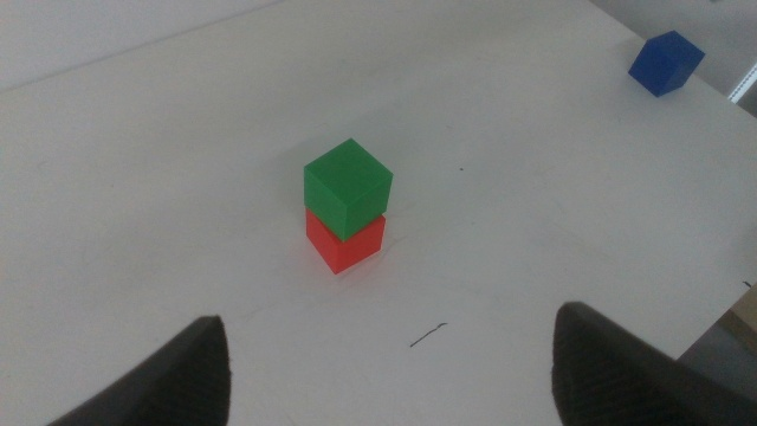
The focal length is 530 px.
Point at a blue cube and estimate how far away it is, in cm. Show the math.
Location: (665, 62)
Opposite edges: (643, 47), (687, 80)
Size in pixels = √((687 - 643)² + (80 - 47)²) = 55 px
Physical size ≈ 6.7 cm
Depth = focal length × physical size / size in pixels = 530 × 6.7 / 55 = 64.6 cm
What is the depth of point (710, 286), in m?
0.503
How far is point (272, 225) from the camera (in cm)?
51.6
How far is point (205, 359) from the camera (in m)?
0.103
